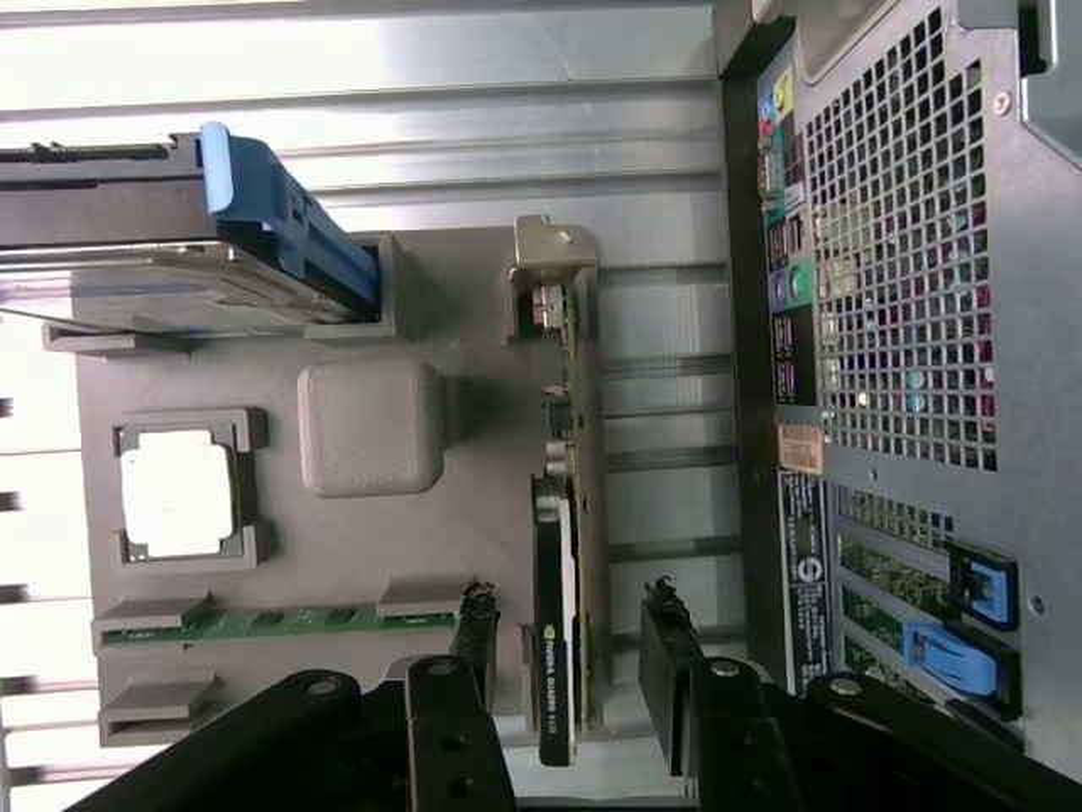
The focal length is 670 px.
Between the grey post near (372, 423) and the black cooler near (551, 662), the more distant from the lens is the black cooler.
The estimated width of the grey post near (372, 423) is 3 cm.
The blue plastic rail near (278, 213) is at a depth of 13 cm.
